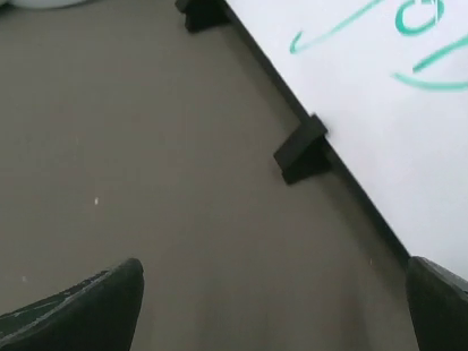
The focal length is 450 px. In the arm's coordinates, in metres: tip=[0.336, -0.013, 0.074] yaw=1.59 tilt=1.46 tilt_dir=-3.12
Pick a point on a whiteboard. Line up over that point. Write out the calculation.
Whiteboard: at (467, 137)
Spot straight below the gripper: (280, 329)
Offset right in the image ≈ 0.078 m
Offset up in the image ≈ 0.060 m
Image right, in the arm's axes = (cos(yaw), sin(yaw)) = (cos(1.59), sin(1.59)) = (-0.019, 1.000)
Image up, in the arm's axes = (-sin(yaw), cos(yaw)) = (-1.000, -0.019)
Move = offset right × image right + offset up × image up = 0.078 × (-0.019, 1.000) + 0.060 × (-1.000, -0.019) = (-0.061, 0.077) m
New position = tip + move = (0.336, -0.013) + (-0.061, 0.077) = (0.275, 0.064) m
Distance to move = √((-0.061)² + 0.077²) = 0.098 m
Already lined up (within 0.02 m)? 0.098 ≥ 0.02, so no
